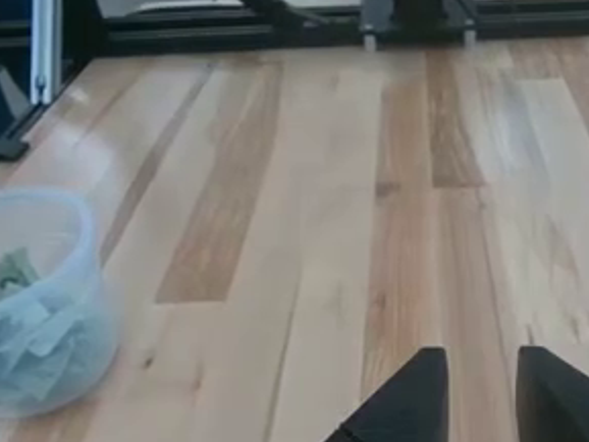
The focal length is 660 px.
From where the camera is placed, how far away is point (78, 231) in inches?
14.57

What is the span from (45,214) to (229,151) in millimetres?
218

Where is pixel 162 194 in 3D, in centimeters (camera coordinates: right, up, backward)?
(-9.9, 1.9, -53.9)

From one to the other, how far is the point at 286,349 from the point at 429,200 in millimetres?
168

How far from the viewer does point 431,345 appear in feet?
1.205

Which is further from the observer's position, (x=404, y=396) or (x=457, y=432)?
(x=457, y=432)

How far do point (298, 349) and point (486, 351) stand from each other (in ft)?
0.351

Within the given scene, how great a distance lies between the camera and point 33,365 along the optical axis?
13.43 inches

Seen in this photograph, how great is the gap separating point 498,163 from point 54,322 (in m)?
0.337

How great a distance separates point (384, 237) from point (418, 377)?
367mm

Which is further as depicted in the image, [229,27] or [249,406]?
[229,27]

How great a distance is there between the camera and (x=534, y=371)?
3.64 inches

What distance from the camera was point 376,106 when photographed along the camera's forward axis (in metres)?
0.615

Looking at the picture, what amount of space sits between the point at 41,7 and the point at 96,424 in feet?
1.714

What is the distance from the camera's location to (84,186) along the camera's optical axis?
0.568m

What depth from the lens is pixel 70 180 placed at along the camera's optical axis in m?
0.577

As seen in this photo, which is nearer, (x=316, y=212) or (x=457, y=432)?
(x=457, y=432)

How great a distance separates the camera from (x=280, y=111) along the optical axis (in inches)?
24.86

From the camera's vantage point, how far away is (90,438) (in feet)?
1.168

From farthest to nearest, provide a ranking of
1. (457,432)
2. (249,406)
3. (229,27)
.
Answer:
(229,27)
(249,406)
(457,432)

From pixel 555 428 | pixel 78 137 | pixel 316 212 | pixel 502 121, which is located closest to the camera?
pixel 555 428

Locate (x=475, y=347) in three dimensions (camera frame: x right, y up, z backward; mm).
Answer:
(102, -72, -361)

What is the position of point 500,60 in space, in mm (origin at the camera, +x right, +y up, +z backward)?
(212, 167, -667)
